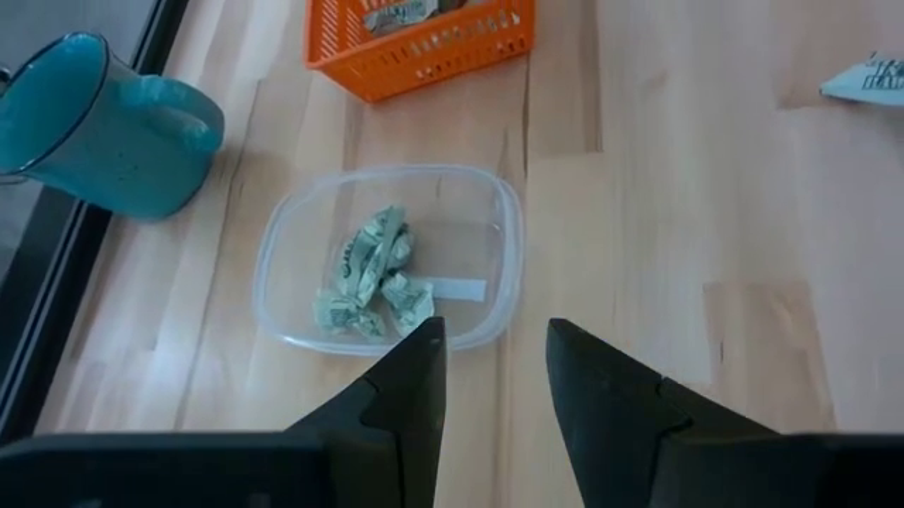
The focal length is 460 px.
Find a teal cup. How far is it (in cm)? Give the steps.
Position in the image: (110, 133)
Edge pixels: (83, 200), (127, 67)
Size in pixels = √((127 − 83)² + (200 − 67)²) = 140 px
Physical size ≈ 9.8 cm
Depth = focal length × physical size ÷ size in pixels = 460 × 9.8 ÷ 140 = 32.2 cm
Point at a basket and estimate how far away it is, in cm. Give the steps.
Position in the image: (475, 35)
Edge pixels: (305, 51), (527, 51)
Size in pixels = 527 − 305 = 222 px
Physical size ≈ 14.4 cm
Depth = focal length × physical size ÷ size in pixels = 460 × 14.4 ÷ 222 = 29.8 cm
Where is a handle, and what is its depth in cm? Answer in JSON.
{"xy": [151, 92], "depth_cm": 29.8}
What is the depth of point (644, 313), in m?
0.23
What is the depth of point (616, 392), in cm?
7.0
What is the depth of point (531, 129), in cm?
28.2
